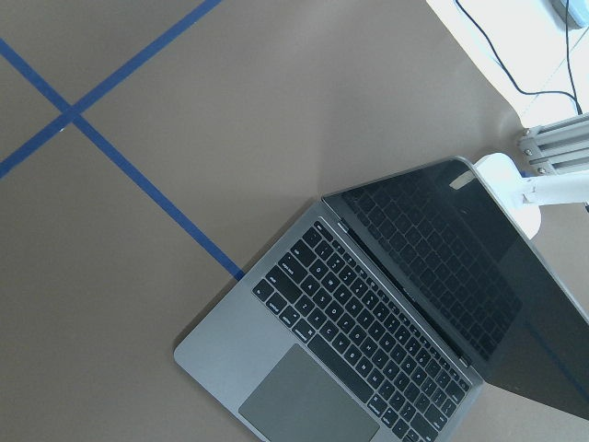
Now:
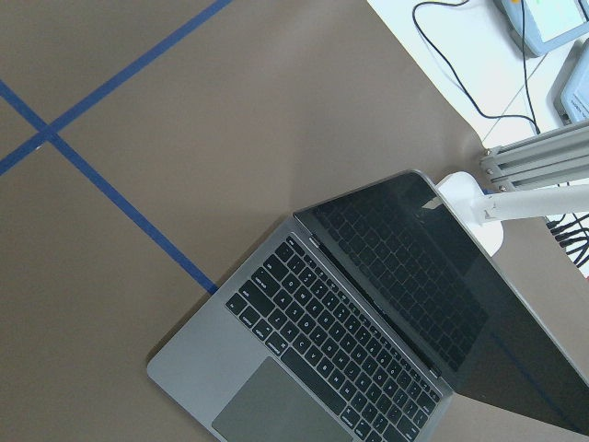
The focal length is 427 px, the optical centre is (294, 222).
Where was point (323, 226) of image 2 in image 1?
[352, 210]
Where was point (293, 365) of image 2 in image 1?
[319, 352]
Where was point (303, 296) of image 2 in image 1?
[331, 282]
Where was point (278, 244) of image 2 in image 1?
[306, 229]
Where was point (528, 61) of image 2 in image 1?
[571, 32]
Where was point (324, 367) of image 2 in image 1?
[351, 355]
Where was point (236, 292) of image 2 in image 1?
[263, 278]
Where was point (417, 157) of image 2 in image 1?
[451, 137]
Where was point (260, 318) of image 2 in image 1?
[287, 304]
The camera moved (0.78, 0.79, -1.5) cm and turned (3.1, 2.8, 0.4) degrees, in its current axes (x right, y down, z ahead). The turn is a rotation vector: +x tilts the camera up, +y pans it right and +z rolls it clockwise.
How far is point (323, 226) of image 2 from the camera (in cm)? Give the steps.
Same point in image 1: (352, 210)
Lens distortion: small
Without the rotation = (352, 210) rotated by (-3.1, -2.8, -0.4) degrees = (331, 233)
Shift in x = 331 - 323 = 8 px, too small to triangulate
Depth ≈ 44.3 cm
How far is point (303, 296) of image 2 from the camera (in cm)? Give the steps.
Same point in image 1: (331, 282)
Lens distortion: small
Without the rotation = (331, 282) rotated by (-3.1, -2.8, -0.4) degrees = (311, 305)
Shift in y = 305 - 296 = 9 px, too small to triangulate
Depth ≈ 46.5 cm
